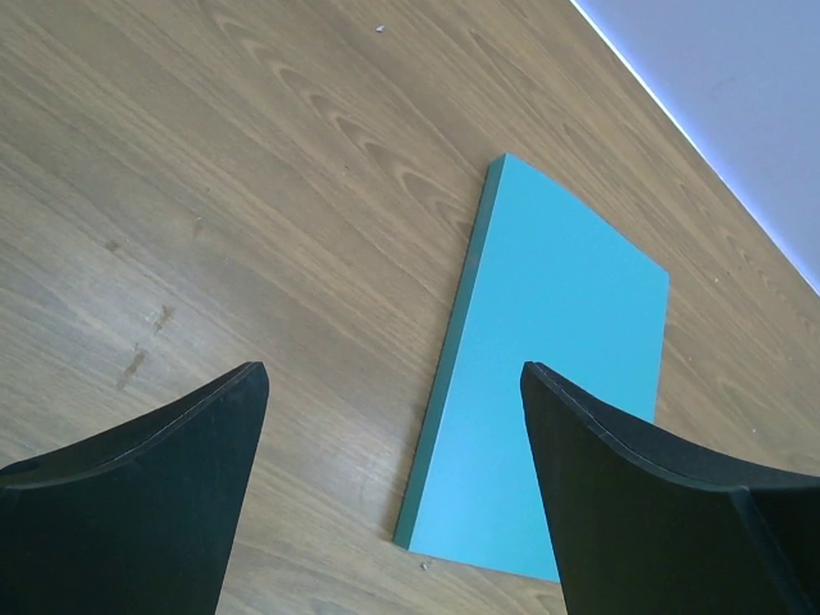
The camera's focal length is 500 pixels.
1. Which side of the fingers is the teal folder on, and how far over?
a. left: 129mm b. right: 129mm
b
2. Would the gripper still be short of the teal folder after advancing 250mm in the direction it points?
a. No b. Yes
a
